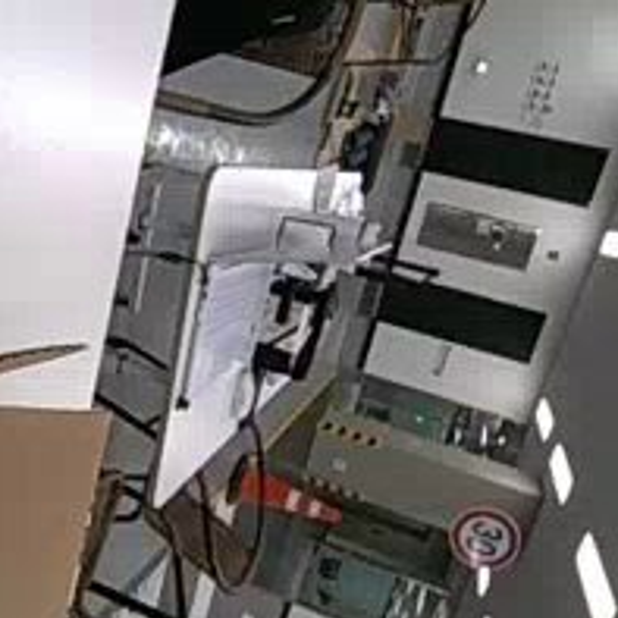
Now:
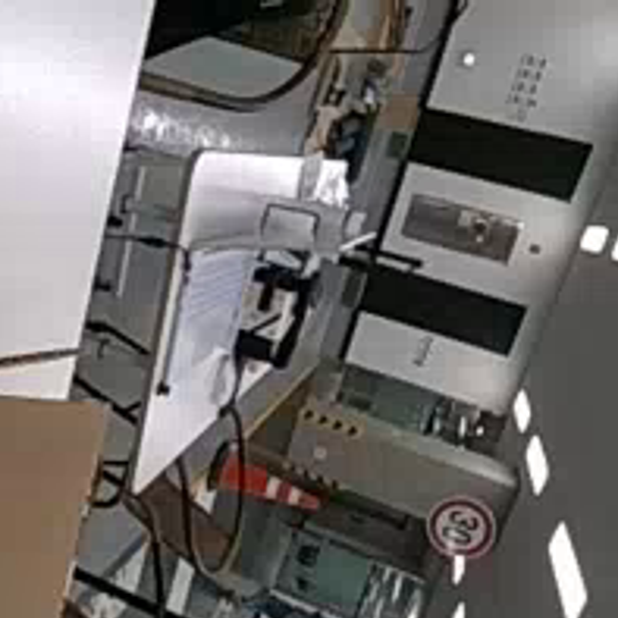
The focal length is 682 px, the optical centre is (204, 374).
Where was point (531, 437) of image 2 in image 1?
[555, 446]
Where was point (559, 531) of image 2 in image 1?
[586, 541]
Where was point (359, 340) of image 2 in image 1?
[377, 350]
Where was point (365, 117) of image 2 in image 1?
[378, 128]
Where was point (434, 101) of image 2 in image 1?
[447, 111]
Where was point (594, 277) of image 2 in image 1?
[615, 283]
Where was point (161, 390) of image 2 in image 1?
[180, 405]
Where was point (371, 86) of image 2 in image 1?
[384, 97]
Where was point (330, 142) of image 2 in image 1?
[344, 154]
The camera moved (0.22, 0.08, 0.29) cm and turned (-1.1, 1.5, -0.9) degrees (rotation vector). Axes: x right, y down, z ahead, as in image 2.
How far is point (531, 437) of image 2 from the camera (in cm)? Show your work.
Match in image 1: (555, 446)
Lens distortion: small
With the camera's turn undone = (555, 446) rotated by (1.1, -1.5, 0.9) degrees = (531, 437)
Disparity in x = 531 − 531 = 0 px, too small to triangulate
Estimated depth ≈ 788.0 cm
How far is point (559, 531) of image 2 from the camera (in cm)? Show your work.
Match in image 1: (586, 541)
Lens distortion: small
With the camera's turn undone = (586, 541) rotated by (1.1, -1.5, 0.9) degrees = (559, 531)
Disparity in x = 559 − 559 = 0 px, too small to triangulate
Estimated depth ≈ 559.2 cm
